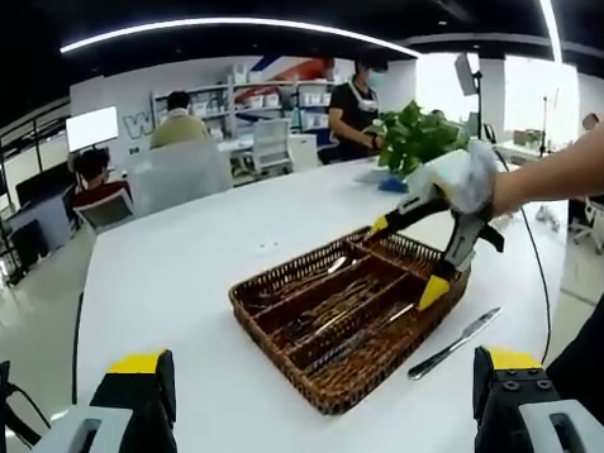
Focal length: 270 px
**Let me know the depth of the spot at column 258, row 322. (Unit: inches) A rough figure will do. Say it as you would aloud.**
Fourteen inches.

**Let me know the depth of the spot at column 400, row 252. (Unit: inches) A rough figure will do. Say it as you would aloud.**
Twenty-one inches.

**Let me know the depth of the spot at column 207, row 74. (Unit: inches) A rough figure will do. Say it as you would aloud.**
One hundred sixty-five inches.

